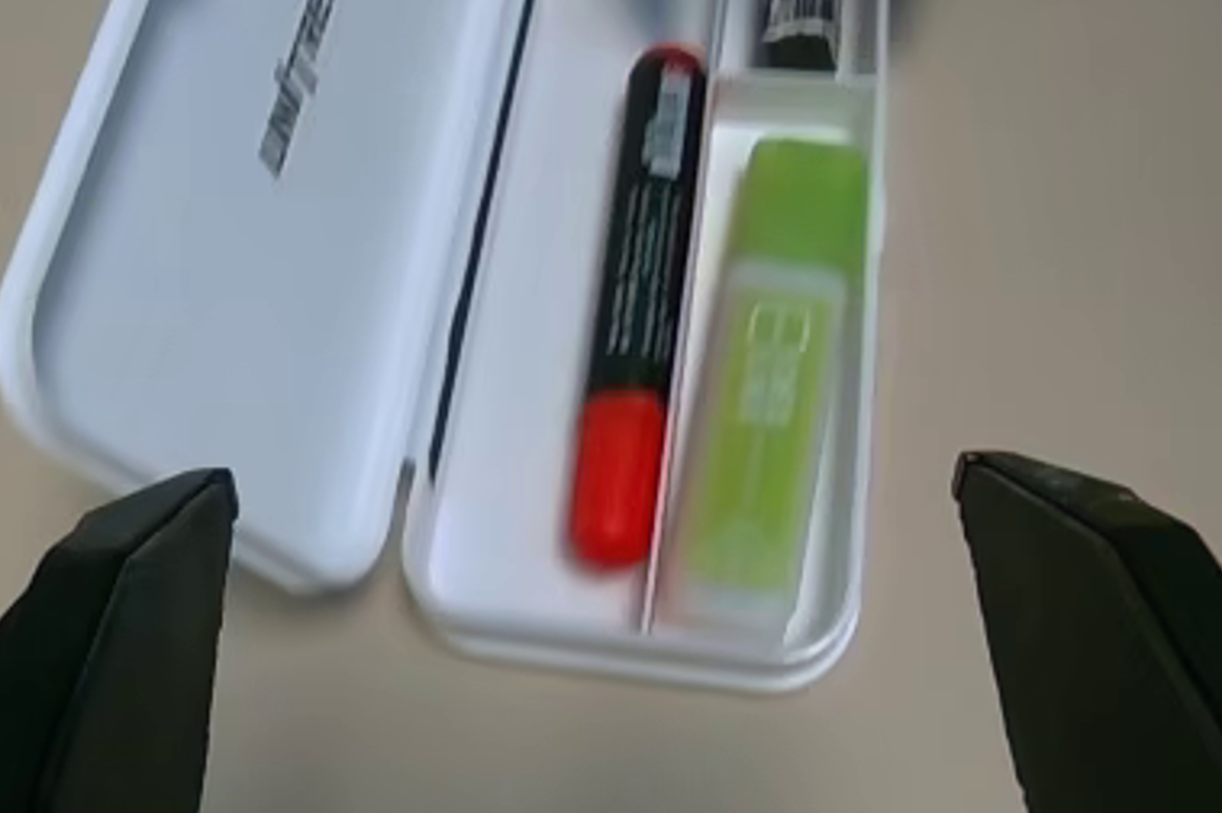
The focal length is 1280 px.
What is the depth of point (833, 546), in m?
0.248
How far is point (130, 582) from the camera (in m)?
0.098
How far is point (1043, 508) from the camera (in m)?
0.106
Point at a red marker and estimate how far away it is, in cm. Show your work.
Position in the image: (623, 424)
Edge pixels: (601, 301), (677, 312)
Apparent size = sqrt((677 - 601)^2 + (312 - 301)^2) = 77 px
Actual size ≈ 1.6 cm
Depth = focal length * actual size / apparent size = 1280 * 1.6 / 77 = 26.6 cm
